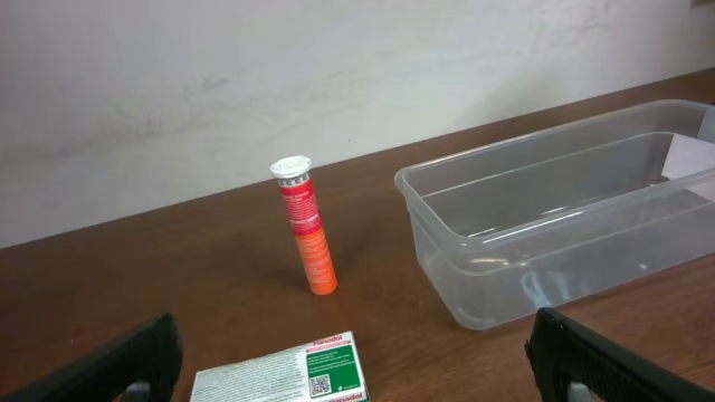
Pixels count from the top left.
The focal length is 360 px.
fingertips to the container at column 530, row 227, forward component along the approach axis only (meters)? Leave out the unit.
0.134

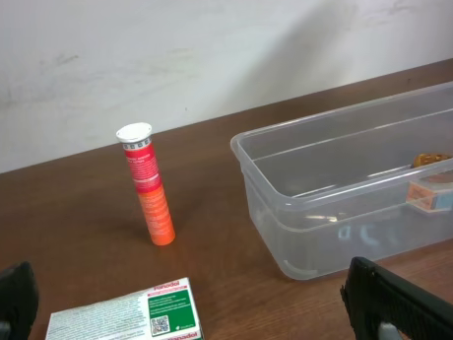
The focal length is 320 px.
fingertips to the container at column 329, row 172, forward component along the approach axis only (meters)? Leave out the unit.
0.271

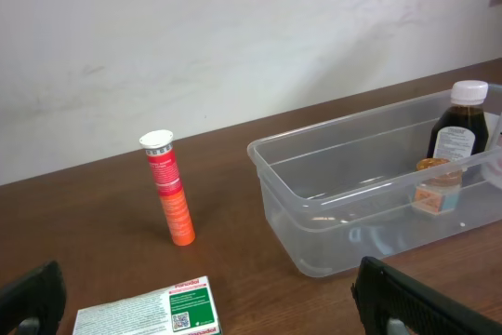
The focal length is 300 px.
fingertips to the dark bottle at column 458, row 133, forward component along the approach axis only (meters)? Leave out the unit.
0.261

